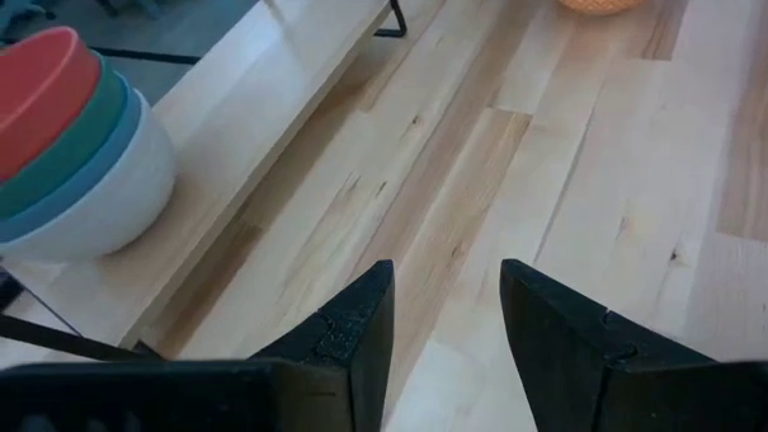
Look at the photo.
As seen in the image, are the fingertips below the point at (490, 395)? no
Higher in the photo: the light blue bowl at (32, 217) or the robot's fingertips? the light blue bowl at (32, 217)
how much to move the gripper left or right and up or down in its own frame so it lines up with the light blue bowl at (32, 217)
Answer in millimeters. left by 239 mm; down by 34 mm
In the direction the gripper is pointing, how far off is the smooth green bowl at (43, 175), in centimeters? around 13.4 cm
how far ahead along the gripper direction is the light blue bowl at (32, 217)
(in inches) around 5.2 in
